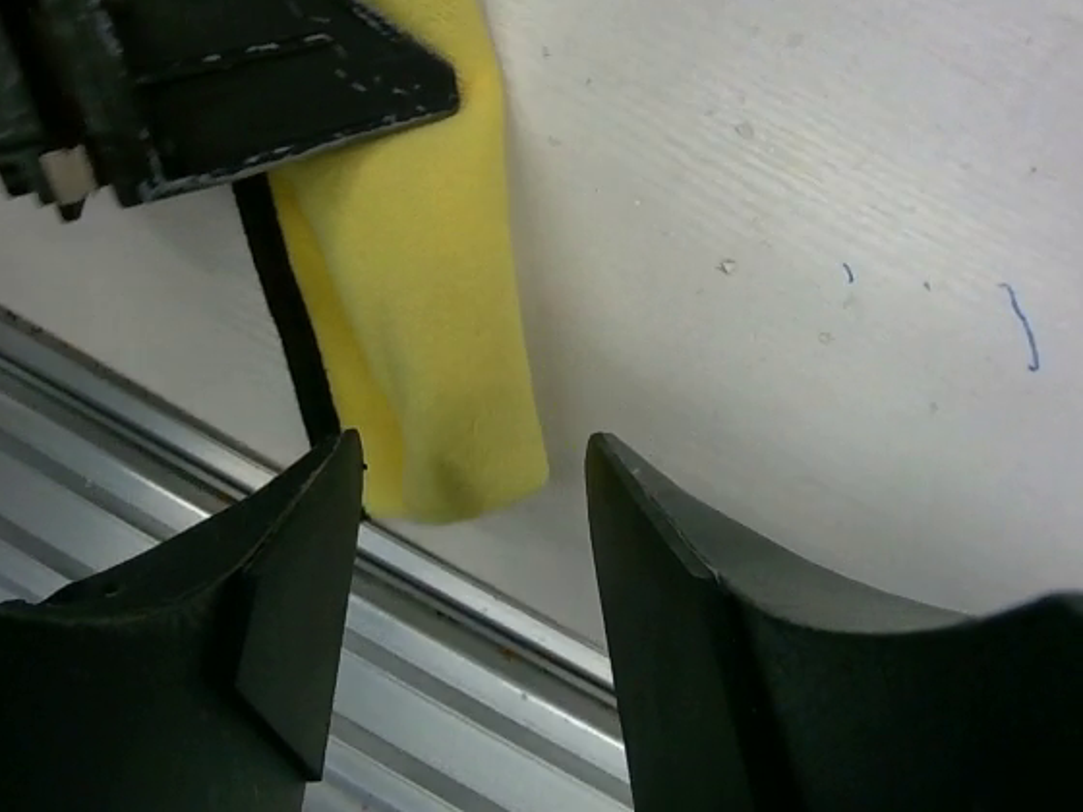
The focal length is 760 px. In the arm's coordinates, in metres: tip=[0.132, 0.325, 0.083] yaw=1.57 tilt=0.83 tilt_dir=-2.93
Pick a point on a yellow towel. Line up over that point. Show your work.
Yellow towel: pixel (416, 290)
Spot straight below the gripper: (511, 419)
Gap right in the image ≈ -0.022 m
Gap up in the image ≈ 0.032 m
Image right, in the arm's axes = (cos(yaw), sin(yaw)) = (cos(1.57), sin(1.57)) = (0.001, 1.000)
Image up, in the arm's axes = (-sin(yaw), cos(yaw)) = (-1.000, 0.001)
Move = gap right * image right + gap up * image up = -0.022 * (0.001, 1.000) + 0.032 * (-1.000, 0.001) = (-0.032, -0.022) m
Goal = tip + move = (0.132, 0.325) + (-0.032, -0.022) = (0.100, 0.303) m
Length of the move = sqrt((-0.032)^2 + (-0.022)^2) = 0.039 m
Lined up already (within 0.02 m)? 0.039 >= 0.02, so no
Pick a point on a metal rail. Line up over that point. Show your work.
Metal rail: pixel (136, 464)
Spot straight below the gripper: (511, 419)
Gap right in the image ≈ -0.128 m
Gap up in the image ≈ -0.024 m
Image right, in the arm's axes = (cos(yaw), sin(yaw)) = (cos(1.57), sin(1.57)) = (0.001, 1.000)
Image up, in the arm's axes = (-sin(yaw), cos(yaw)) = (-1.000, 0.001)
Move = gap right * image right + gap up * image up = -0.128 * (0.001, 1.000) + (-0.024) * (-1.000, 0.001) = (0.024, -0.128) m
Goal = tip + move = (0.132, 0.325) + (0.024, -0.128) = (0.156, 0.197) m
Length of the move = sqrt(0.024^2 + (-0.128)^2) = 0.130 m
Lined up already (within 0.02 m)? 0.130 >= 0.02, so no
